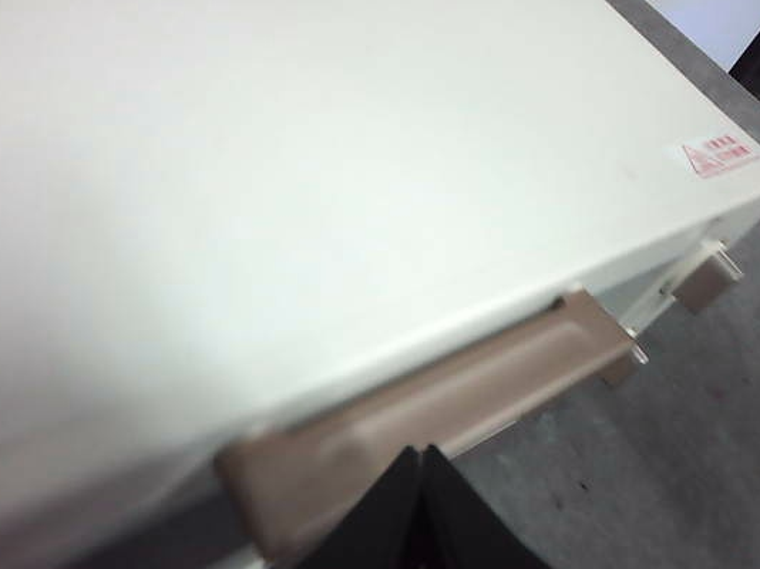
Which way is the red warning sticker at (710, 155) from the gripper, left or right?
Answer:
Right
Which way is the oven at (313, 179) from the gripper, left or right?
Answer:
Left
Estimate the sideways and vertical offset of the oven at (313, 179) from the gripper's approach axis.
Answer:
Left by 3.3 centimetres, up by 3.9 centimetres
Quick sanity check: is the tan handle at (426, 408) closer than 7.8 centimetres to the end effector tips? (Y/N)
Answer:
Y
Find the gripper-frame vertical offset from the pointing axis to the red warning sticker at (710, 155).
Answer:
Up by 3.4 centimetres
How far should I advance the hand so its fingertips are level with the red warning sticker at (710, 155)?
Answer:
18.0 centimetres
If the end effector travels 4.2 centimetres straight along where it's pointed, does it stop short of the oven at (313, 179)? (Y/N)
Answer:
Y
